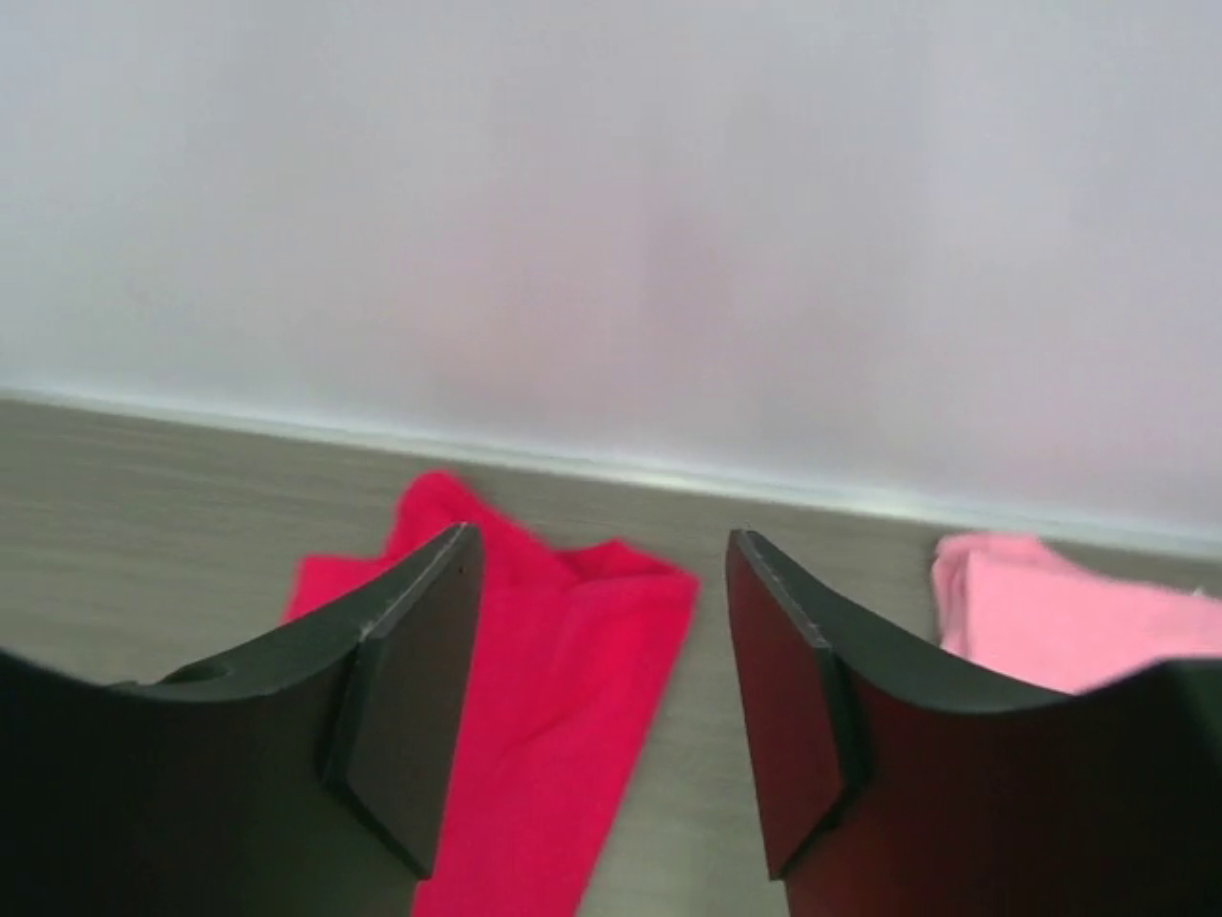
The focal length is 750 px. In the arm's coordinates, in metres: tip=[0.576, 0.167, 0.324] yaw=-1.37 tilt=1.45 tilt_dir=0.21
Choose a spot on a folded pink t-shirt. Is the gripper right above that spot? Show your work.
Folded pink t-shirt: pixel (1070, 612)
Spot straight below the gripper: (650, 794)
Error right in the picture ≈ 0.235 m
Error up in the picture ≈ 0.087 m
Picture right, in the arm's axes = (cos(yaw), sin(yaw)) = (cos(-1.37), sin(-1.37)) = (0.199, -0.980)
Picture up, in the arm's axes = (-sin(yaw), cos(yaw)) = (0.980, 0.199)
Move = error right × picture right + error up × picture up = 0.235 × (0.199, -0.980) + 0.087 × (0.980, 0.199) = (0.132, -0.213) m
New position = tip + move = (0.576, 0.167) + (0.132, -0.213) = (0.708, -0.046) m
Distance to move = √(0.132² + (-0.213)²) = 0.251 m
Lined up (within 0.02 m)? 0.251 ≥ 0.02, so no
